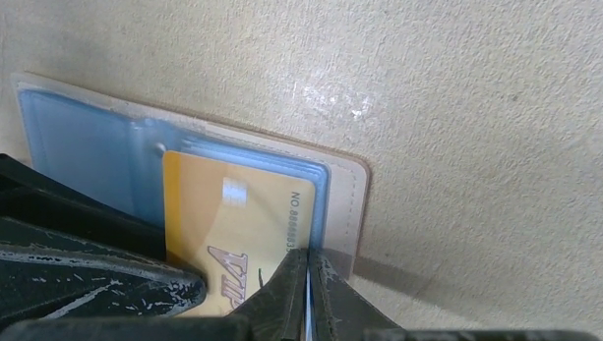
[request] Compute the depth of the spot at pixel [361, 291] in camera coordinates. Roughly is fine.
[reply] About 151 mm from the camera.
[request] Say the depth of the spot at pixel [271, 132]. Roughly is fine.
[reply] Close to 141 mm.
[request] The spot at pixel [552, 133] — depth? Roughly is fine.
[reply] It's roughly 104 mm from the lens.
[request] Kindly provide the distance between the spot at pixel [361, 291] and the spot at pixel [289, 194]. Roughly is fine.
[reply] Estimated: 44 mm.
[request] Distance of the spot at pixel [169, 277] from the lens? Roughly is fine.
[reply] Approximately 151 mm.
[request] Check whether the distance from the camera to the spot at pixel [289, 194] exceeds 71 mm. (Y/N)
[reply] Y
